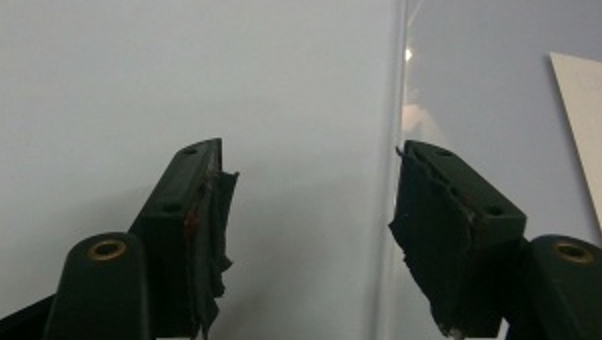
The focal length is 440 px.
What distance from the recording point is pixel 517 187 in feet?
0.540

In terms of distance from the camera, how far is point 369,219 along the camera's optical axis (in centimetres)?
14.7

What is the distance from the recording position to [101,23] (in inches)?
6.85

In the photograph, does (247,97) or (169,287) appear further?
(247,97)

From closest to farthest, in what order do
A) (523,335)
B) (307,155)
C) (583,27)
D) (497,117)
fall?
(523,335) → (307,155) → (497,117) → (583,27)

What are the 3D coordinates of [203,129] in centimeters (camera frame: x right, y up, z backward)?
(-3.6, 1.5, -15.5)

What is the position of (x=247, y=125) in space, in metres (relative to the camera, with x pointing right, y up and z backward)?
(-0.020, 0.017, -0.159)

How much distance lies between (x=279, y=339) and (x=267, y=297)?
12mm

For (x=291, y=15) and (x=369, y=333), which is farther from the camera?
(x=291, y=15)

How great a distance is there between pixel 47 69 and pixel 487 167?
170mm

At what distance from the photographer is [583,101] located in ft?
0.640

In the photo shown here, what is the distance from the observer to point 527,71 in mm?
201

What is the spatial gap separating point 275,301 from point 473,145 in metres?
0.099

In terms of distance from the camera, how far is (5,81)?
0.151 metres

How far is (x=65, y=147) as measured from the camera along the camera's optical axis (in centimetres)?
14.2

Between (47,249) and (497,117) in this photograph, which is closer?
(47,249)

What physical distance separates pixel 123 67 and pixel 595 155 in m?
0.189

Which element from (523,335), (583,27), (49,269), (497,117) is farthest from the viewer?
(583,27)

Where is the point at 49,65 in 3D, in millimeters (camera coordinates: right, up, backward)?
(-96, 40, -158)

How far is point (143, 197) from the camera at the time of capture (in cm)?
13.8

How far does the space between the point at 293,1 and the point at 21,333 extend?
0.177 metres

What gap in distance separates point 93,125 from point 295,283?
8.9 cm

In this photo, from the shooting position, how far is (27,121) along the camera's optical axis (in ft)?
0.474
